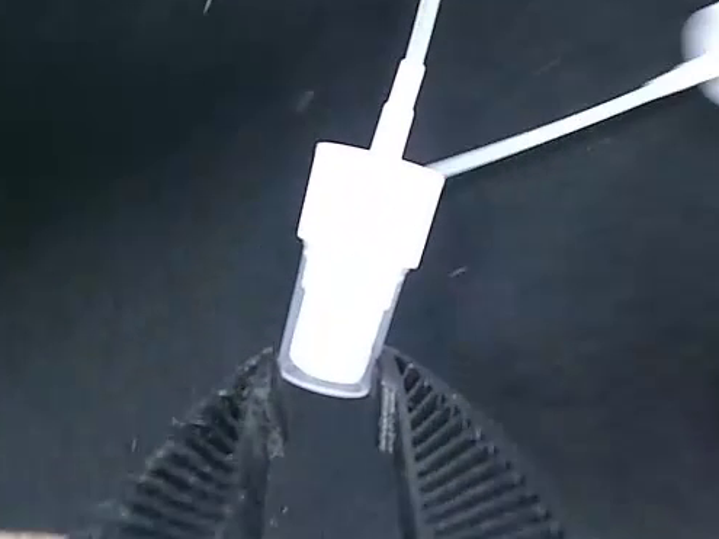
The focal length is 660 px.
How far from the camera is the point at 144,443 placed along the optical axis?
17.3 centimetres

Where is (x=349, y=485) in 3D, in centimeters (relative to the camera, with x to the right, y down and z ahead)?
(-0.3, 6.0, 18.1)

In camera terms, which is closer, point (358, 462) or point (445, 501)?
point (445, 501)

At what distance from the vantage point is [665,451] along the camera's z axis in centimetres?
18.6

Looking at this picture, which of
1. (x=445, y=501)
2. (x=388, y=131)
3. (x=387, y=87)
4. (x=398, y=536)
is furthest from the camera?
(x=398, y=536)

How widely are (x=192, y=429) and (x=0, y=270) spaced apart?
82 mm

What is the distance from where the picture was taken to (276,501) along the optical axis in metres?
0.18

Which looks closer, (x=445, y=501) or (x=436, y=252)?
(x=445, y=501)

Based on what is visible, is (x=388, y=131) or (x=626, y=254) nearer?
(x=388, y=131)

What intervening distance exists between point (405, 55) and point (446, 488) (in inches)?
3.73

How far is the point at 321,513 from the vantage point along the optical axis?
7.24 inches

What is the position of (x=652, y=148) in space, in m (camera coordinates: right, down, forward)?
(0.069, -0.028, 0.156)

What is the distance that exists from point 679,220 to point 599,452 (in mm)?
68

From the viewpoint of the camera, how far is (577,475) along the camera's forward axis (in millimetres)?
187

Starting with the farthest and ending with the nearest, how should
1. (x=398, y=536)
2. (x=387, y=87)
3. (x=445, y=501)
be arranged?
1. (x=398, y=536)
2. (x=387, y=87)
3. (x=445, y=501)

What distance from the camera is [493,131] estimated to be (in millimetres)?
153

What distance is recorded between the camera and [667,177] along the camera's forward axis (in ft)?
0.52

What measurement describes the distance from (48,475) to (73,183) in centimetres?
7.9

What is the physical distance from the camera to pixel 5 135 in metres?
0.15

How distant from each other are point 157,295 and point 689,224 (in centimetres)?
13.1

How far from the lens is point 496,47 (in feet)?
0.48

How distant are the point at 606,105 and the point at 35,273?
0.455 feet

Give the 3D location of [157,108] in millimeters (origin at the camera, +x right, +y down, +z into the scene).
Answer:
(-44, -35, 147)
